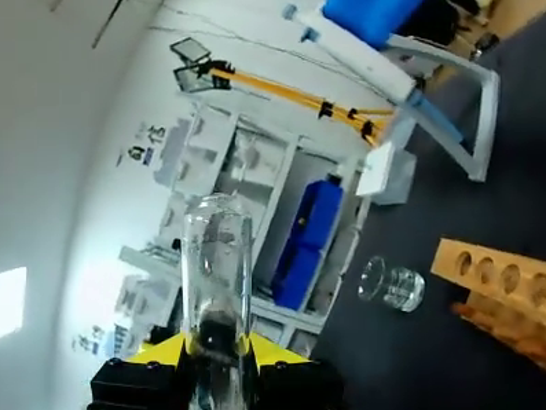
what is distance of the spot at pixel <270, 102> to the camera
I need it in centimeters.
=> Somewhere near 236.9 centimeters.
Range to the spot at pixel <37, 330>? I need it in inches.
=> Estimated at 77.4 inches.
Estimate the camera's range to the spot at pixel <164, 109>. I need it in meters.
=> I'd estimate 2.339 meters.
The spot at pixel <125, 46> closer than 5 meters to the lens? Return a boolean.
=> true
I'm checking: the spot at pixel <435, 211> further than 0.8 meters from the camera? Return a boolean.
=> false
